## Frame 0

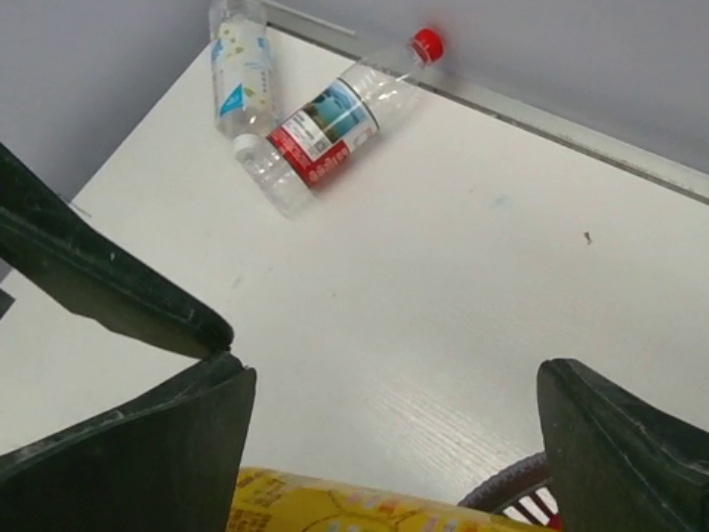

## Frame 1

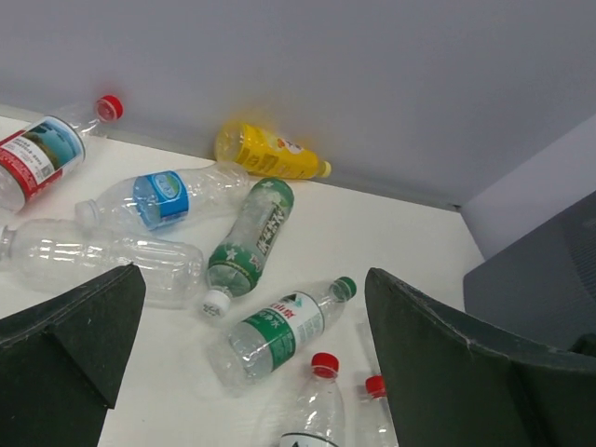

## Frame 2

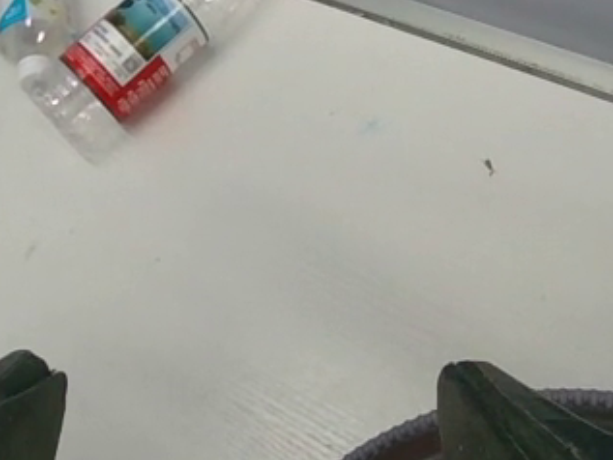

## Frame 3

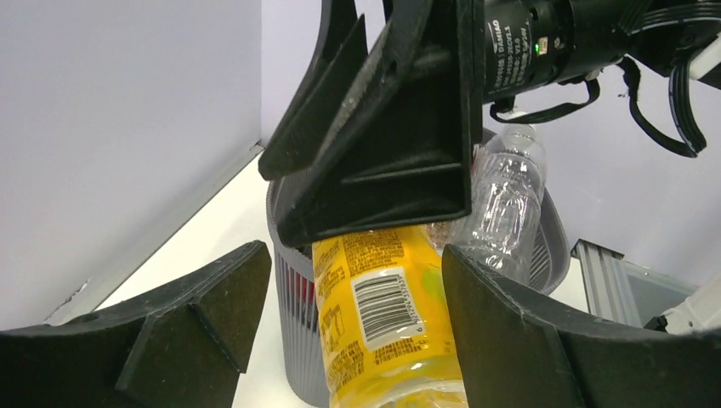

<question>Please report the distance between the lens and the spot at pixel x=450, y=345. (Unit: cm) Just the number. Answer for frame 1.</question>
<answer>8.2</answer>
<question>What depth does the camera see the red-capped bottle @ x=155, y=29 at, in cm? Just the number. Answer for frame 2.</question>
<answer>59.2</answer>
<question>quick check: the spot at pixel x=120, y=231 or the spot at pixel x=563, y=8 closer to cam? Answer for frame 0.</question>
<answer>spot at pixel x=563, y=8</answer>
